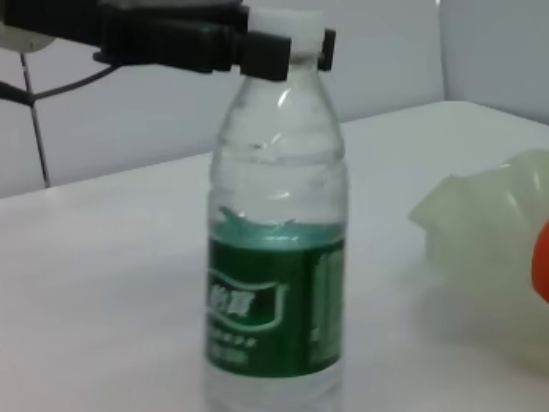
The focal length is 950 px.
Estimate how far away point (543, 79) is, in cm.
86.2
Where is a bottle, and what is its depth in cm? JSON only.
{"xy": [281, 182], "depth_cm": 38.7}
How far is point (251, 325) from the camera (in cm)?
38.9
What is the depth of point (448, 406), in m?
0.43
